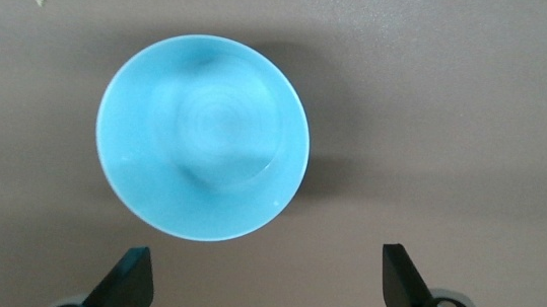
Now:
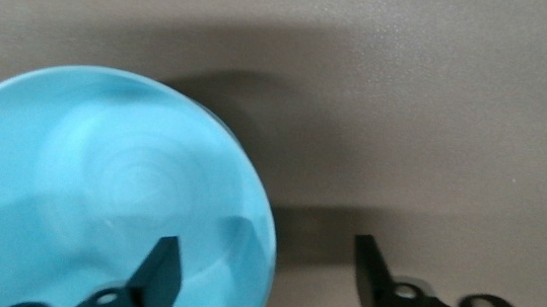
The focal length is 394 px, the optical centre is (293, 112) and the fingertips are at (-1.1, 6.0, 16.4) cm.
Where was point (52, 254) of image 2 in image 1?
[160, 166]
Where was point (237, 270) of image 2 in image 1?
[279, 171]
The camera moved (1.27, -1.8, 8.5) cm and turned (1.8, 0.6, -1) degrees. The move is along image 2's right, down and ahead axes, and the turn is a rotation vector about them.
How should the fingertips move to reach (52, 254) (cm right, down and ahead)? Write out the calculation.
Same point in image 1: (160, 166)
Lens distortion: small
With the camera's turn undone = (160, 166) rotated by (-1.8, -0.6, 1) degrees = (154, 176)
Parallax in x = 154 - 52 = 102 px
Pixels from centre = 154 - 293 = -139 px
Depth = (focal length * move right - pixels from centre * move ahead) / parallax = (394 * 1.27 - (-139) * 8.5) / 102 = (500.38 - (-1181.5)) / 102 = 1681.88 / 102 = 16.5 cm
Right of the camera ≈ -10.2 cm
Down from the camera ≈ 6.1 cm
From the fingertips = (right, down, depth) - fingertips = (-10.2, 6.1, 16.5) - (-1.1, 6.0, 16.4) = (-9.1, 0.1, 0.1) cm
Is that point where the fingertips would close? no
